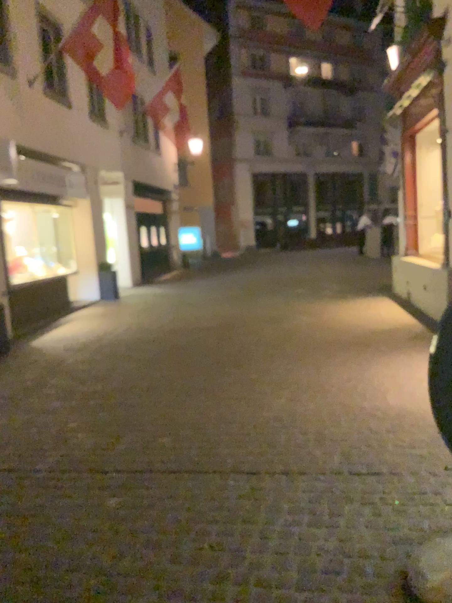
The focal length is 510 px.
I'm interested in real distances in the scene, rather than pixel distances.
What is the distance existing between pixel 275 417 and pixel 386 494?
135 cm

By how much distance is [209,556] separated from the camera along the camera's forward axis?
2.38m

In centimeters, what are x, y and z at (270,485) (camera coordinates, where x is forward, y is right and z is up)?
(293, 26, -109)

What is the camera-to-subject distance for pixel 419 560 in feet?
6.95

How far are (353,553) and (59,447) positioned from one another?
2.42m

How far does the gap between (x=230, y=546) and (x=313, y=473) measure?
78 cm

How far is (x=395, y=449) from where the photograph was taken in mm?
3158

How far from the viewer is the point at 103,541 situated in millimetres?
2602

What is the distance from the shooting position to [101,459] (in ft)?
11.7

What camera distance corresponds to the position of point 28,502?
3.10m

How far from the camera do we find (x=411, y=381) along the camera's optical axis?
13.9 feet

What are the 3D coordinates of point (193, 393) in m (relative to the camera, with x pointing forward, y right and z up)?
(4.75, -0.30, -0.92)

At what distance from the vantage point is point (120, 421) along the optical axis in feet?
13.9

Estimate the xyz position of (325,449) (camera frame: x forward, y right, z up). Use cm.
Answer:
(329, 64, -100)

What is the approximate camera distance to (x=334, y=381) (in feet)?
14.9

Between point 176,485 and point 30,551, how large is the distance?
86 cm
